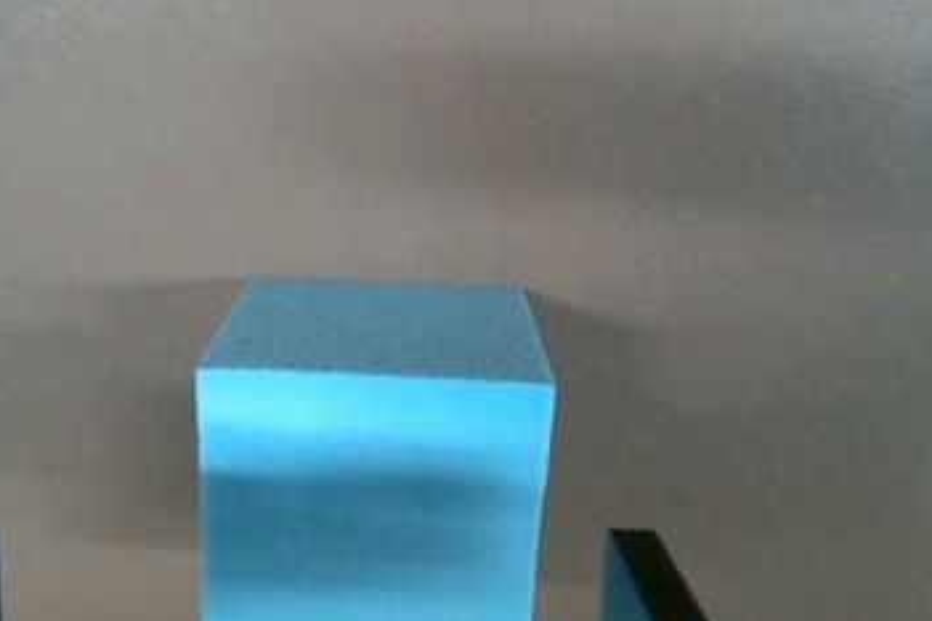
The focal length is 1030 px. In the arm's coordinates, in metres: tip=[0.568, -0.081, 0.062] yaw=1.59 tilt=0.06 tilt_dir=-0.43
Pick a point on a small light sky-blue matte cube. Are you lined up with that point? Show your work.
Small light sky-blue matte cube: pixel (373, 412)
Going straight down, the gripper lands at: (305, 567)
Offset right in the picture: about 0.012 m
Offset up in the picture: about 0.027 m
Picture right, in the arm's axes = (cos(yaw), sin(yaw)) = (cos(1.59), sin(1.59)) = (-0.019, 1.000)
Picture up, in the arm's axes = (-sin(yaw), cos(yaw)) = (-1.000, -0.019)
Move = offset right * picture right + offset up * picture up = 0.012 * (-0.019, 1.000) + 0.027 * (-1.000, -0.019) = (-0.027, 0.011) m
Goal = tip + move = (0.568, -0.081) + (-0.027, 0.011) = (0.541, -0.070) m
Length of the move = sqrt((-0.027)^2 + 0.011^2) = 0.029 m
Lined up (within 0.02 m)? 0.029 >= 0.02, so no
